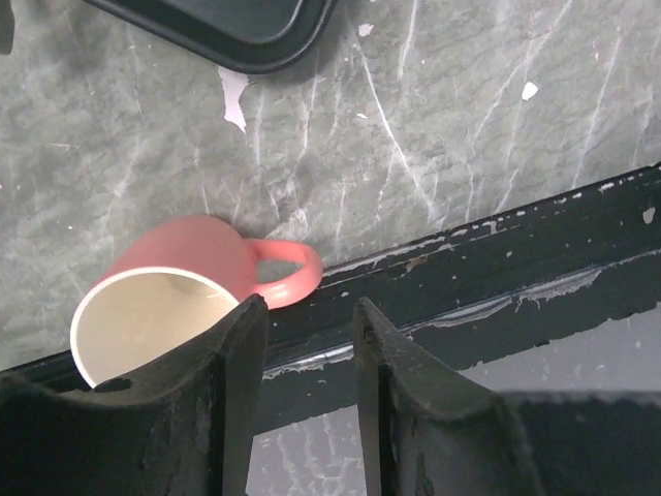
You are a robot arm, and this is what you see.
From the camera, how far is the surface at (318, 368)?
Around 33.1 cm
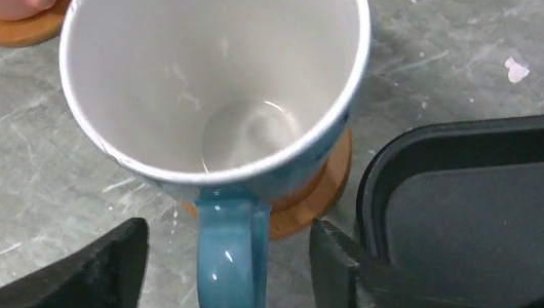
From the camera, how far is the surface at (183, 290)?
Around 20.2 cm
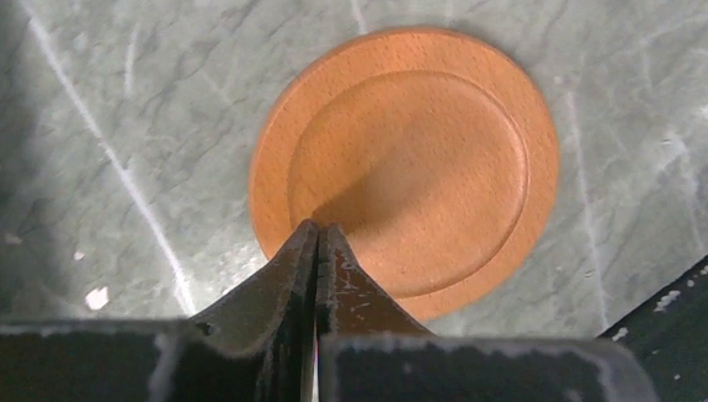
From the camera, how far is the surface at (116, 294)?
Around 15.9 cm
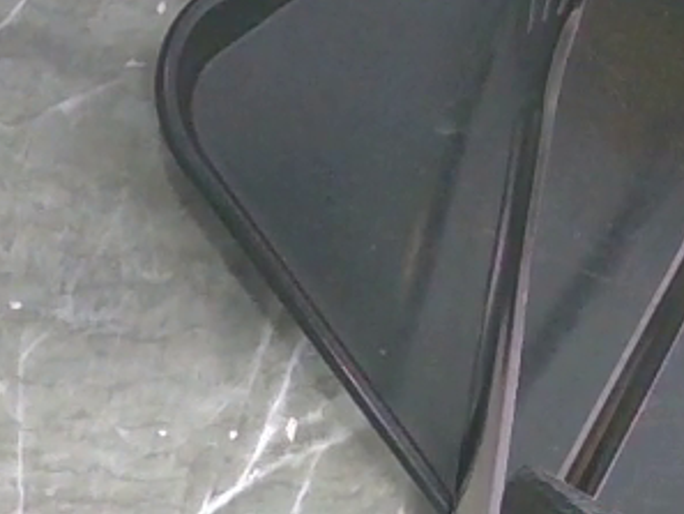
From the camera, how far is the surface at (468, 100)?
Around 36.1 cm
